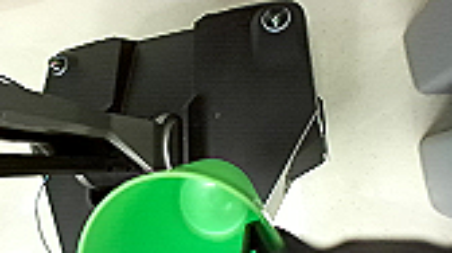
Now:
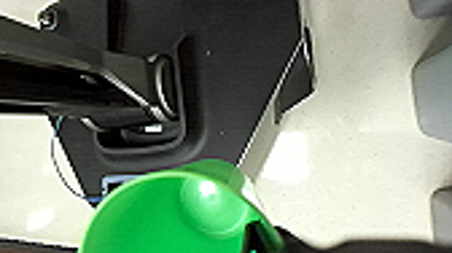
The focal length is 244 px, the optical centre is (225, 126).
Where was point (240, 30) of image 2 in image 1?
[254, 96]
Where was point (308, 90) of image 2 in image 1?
[319, 159]
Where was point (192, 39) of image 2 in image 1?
[202, 98]
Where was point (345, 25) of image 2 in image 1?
[351, 93]
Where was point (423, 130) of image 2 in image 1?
[437, 208]
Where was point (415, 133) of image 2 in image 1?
[426, 208]
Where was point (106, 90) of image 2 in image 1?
[109, 152]
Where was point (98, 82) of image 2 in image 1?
[102, 143]
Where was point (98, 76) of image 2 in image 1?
[103, 141]
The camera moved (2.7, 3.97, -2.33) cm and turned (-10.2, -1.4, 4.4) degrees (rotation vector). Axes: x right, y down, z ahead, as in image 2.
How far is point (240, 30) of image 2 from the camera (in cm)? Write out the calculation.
In image 1: (254, 96)
Lens distortion: small
Without the rotation = (254, 96) rotated by (10.2, 1.4, -4.4) degrees = (257, 48)
Parallax in y = 48 - 30 = 18 px
Pixels from centre = 48 - 126 = -78 px
Depth = (focal length * move down - pixels from centre * move ahead) / parallax = (244 * 3.97 - (-78) * (-2.33)) / 18 = (968.68 - 181.74) / 18 = 786.94 / 18 = 43.7 cm
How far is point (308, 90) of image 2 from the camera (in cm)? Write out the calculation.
In image 1: (319, 159)
Lens distortion: small
Without the rotation = (319, 159) rotated by (10.2, 1.4, -4.4) degrees = (326, 108)
Parallax in x = 326 - 308 = 18 px
Pixels from centre = 326 - 225 = 101 px
Depth = (focal length * move right - pixels from centre * move ahead) / parallax = (244 * 2.7 - 101 * (-2.33)) / 18 = (658.8 - (-235.33)) / 18 = 894.13 / 18 = 49.7 cm
